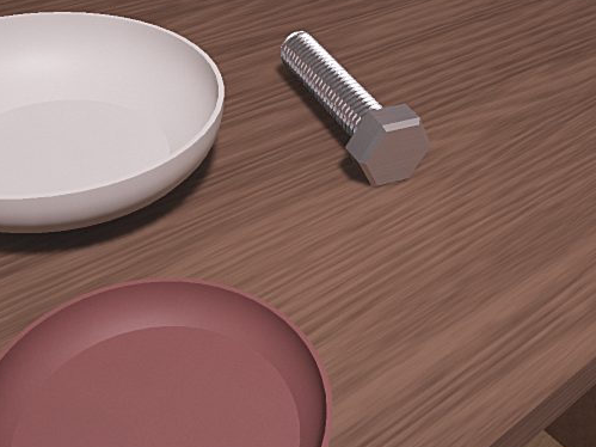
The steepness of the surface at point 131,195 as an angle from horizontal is 78 degrees.
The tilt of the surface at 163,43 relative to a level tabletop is 83 degrees.
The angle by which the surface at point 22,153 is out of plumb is 90 degrees.
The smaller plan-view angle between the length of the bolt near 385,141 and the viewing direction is 27 degrees.
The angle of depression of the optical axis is 40 degrees.
